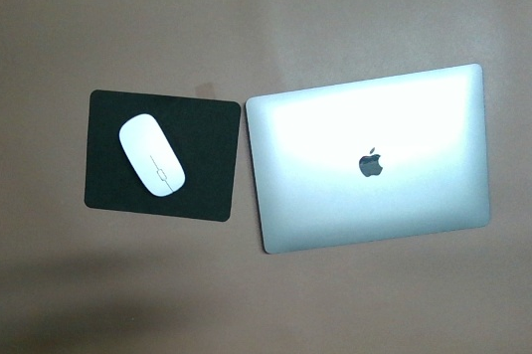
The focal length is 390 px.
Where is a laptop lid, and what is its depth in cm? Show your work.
Location: (374, 159)
Edge pixels: (255, 175), (486, 144)
Size in pixels = sqrt((486 - 255)**2 + (175 - 144)**2) = 233 px
True size ~ 30.2 cm
Distance from the camera = focal length * true size / size in pixels = 390 * 30.2 / 233 = 50.5 cm
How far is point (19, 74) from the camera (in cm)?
52.5
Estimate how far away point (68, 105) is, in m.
0.527
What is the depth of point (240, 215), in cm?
53.4
